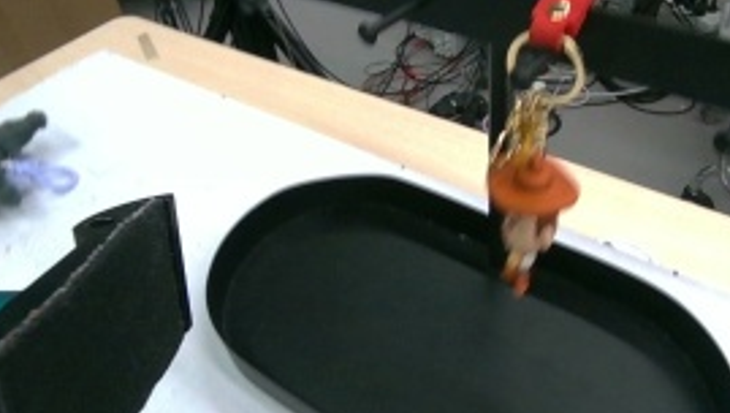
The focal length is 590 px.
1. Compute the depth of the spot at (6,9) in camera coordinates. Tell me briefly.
Approximately 173.3 cm.
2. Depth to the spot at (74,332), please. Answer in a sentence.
It's about 6.6 cm away.
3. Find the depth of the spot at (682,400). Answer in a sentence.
The camera is 29.1 cm from the spot at (682,400).
